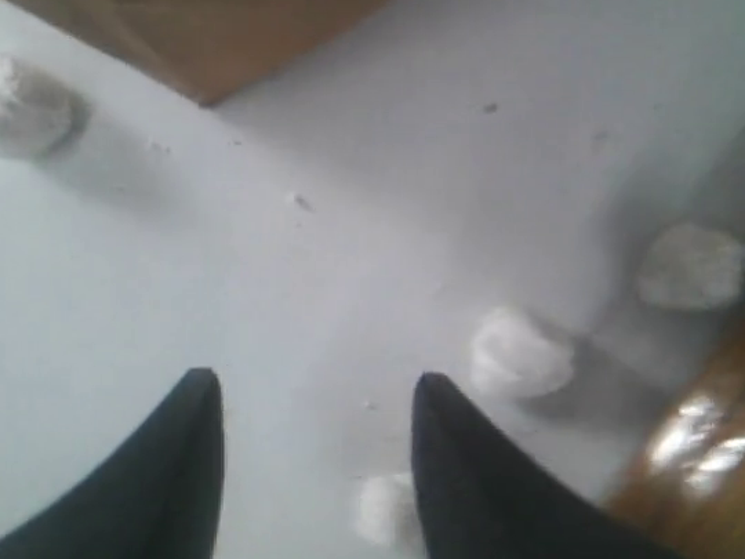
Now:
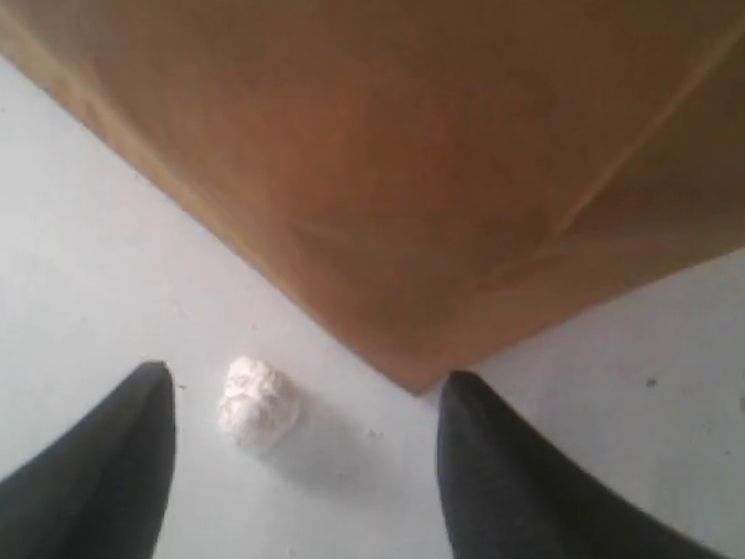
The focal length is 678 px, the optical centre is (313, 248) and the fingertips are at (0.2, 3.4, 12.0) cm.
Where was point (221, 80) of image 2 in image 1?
out of view
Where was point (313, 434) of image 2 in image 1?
[88, 142]
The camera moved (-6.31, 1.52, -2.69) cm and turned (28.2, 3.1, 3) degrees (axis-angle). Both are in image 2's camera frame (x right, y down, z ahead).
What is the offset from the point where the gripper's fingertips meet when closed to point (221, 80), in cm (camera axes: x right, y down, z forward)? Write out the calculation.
Match in image 1: out of view, so can't triangulate
Depth ≈ 10.2 cm
Right of the camera = (x - centre x) × depth / focal length = (221 - 313) × 10.2 / 678 = -1.4 cm
Down from the camera = (y - centre y) × depth / focal length = (80 - 248) × 10.2 / 678 = -2.5 cm
Offset = (right, down, depth) - fingertips = (-1.4, -2.5, 10.2) - (0.2, 3.4, 12.0) = (-1.6, -5.9, -1.8) cm
Is that point where the fingertips would close? no
